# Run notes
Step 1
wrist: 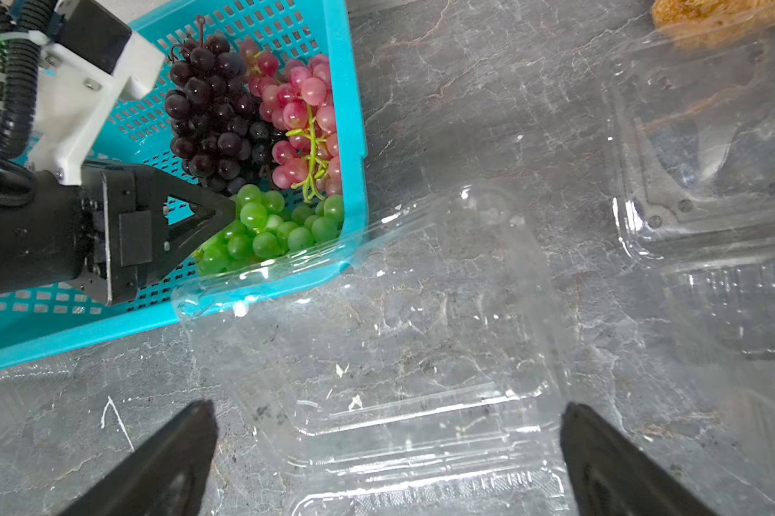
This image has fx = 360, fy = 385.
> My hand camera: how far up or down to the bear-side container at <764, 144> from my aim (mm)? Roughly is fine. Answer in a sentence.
In the gripper frame, the bear-side container at <764, 144>'s up/down displacement from the approach line is 22 millimeters up.
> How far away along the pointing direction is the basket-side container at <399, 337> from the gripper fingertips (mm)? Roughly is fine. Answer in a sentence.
In the pointing direction, the distance still to close between the jaws and the basket-side container at <399, 337> is 142 millimeters.
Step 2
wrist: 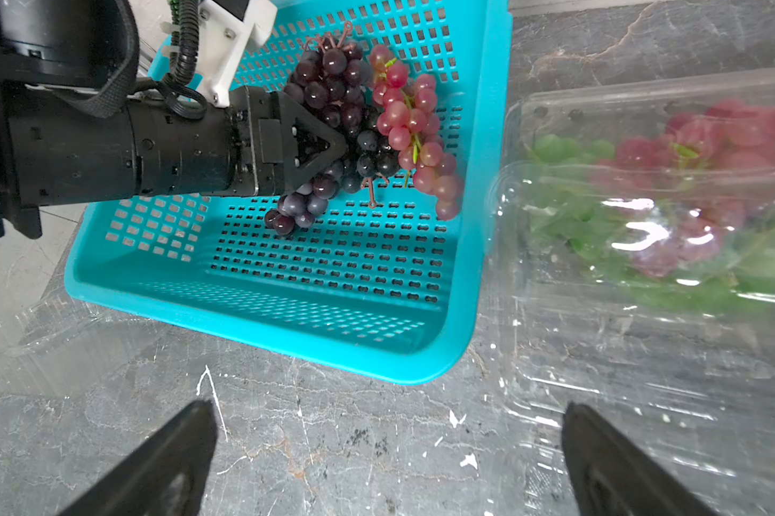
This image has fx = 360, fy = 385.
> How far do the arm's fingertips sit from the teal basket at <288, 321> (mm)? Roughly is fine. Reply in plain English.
Distance from the fingertips to the teal basket at <288, 321>: 140 millimeters.
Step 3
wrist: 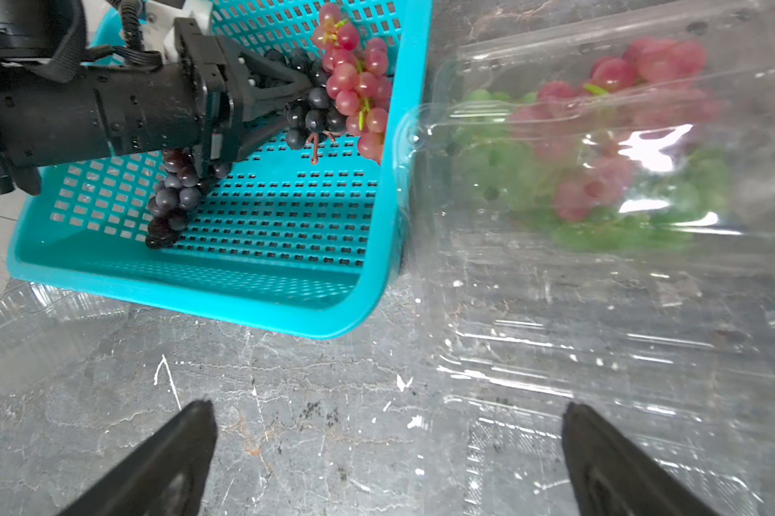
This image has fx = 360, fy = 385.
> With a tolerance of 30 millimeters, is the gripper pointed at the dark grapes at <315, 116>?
no
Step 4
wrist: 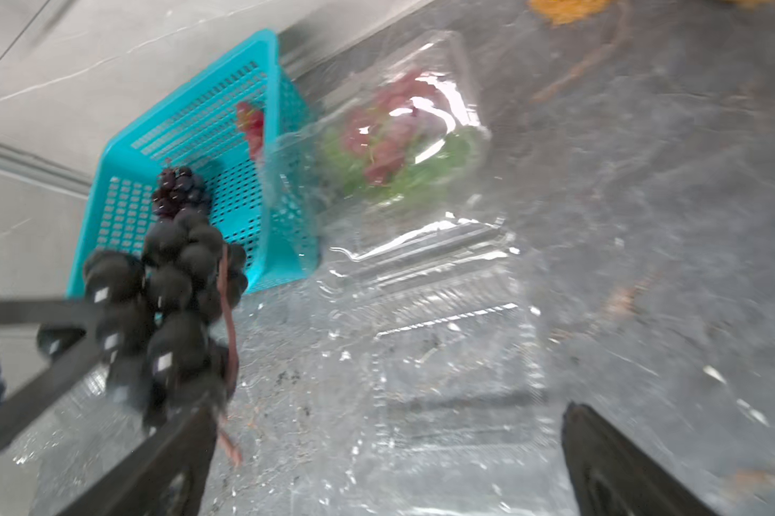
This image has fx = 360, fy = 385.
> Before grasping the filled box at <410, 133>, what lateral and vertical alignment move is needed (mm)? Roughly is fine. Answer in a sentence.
For the TCP to aim directly at the filled box at <410, 133>, the required in-plane correction is 11 millimeters to the right and 13 millimeters up.
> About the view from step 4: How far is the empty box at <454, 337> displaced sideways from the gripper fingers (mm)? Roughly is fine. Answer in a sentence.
Measured left/right from the fingertips, the empty box at <454, 337> sits 48 millimeters to the right.
